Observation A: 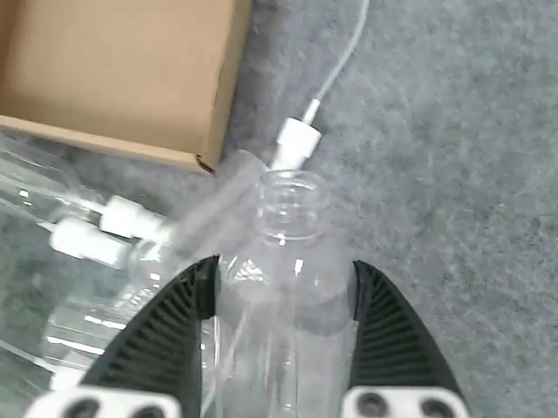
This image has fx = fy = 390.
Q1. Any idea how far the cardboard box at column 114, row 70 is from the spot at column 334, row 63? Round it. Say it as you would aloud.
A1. fourteen centimetres

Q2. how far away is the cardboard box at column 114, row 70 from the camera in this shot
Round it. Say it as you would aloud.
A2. twenty-six centimetres

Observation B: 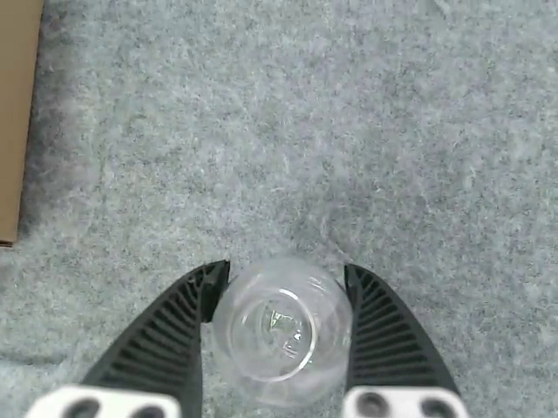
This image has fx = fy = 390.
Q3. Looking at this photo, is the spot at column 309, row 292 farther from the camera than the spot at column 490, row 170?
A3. no

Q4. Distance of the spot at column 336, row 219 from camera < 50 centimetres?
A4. yes

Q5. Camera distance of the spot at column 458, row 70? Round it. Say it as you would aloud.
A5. twenty-four centimetres

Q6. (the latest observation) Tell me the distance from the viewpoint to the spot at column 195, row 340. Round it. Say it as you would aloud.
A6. ten centimetres

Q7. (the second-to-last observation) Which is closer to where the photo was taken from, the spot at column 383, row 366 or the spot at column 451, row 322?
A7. the spot at column 383, row 366

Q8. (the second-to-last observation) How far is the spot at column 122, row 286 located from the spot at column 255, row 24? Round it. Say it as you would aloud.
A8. nineteen centimetres

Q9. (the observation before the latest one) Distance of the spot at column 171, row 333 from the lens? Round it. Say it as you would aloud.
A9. ten centimetres

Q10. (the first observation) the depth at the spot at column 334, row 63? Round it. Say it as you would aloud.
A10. twenty-six centimetres

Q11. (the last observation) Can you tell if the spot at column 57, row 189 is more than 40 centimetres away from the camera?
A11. no

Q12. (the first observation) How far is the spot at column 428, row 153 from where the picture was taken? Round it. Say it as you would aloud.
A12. twenty-five centimetres

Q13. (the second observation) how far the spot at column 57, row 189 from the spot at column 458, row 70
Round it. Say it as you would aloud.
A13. twenty-four centimetres

